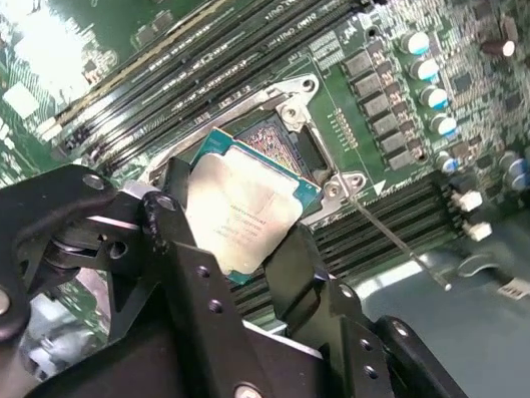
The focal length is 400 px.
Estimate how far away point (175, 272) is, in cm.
8.2
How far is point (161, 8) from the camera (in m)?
0.165
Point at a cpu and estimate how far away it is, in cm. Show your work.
Location: (244, 206)
Edges: (198, 151), (281, 240)
Span in the image = √((281 − 198)² + (240 − 151)²) = 122 px
Real span ≈ 4.6 cm
Distance from the camera = focal length × real span / span in the image = 400 × 4.6 / 122 = 15.1 cm
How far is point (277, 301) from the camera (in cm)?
13.7
